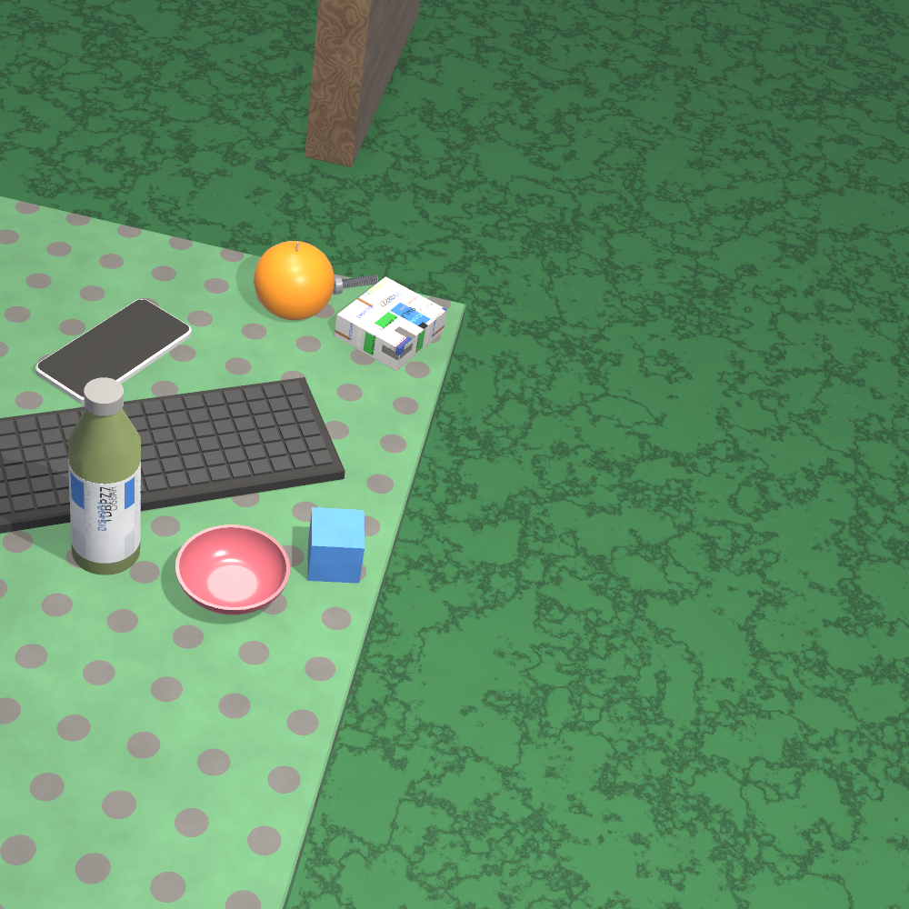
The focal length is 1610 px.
- What's the distance between the bowl located at (x=232, y=569) and the phone located at (x=114, y=348)? [metres] Tell me briefly.
- Close to 0.30 m.
- Need depth of pixel (x=573, y=884) from the camera. [metres] Tell me briefly.
- 2.08 m or so.
- In this image, which is closer: the box located at (x=390, y=323) or the cube located at (x=335, y=544)? Tell me briefly.
- That would be the cube.
- How far back from the lens is pixel (x=125, y=486)? [metres] Tell me briefly.
- It's 1.29 m away.
- Find the distance between the phone located at (x=114, y=348) and the camera. [metres] Tell me briefly.
- Roughly 1.54 m from the viewpoint.
- More than 1 m between the camera and pixel (x=390, y=601)?
- Yes
- distance camera the bowl located at (x=232, y=569)
[metres] Tell me briefly.
- Around 1.37 m.
